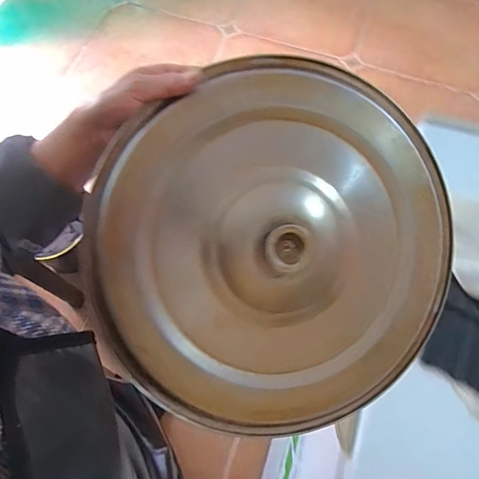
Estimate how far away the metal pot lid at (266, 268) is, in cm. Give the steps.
Endpoints: (266, 55), (266, 435)
Physical size ≈ 36.2 cm
Size in pixels = 435 − 55 = 380 px
Focal length ≈ 410 px
Distance = focal length × physical size ÷ size in pixels = 410 × 36.2 ÷ 380 = 39.1 cm
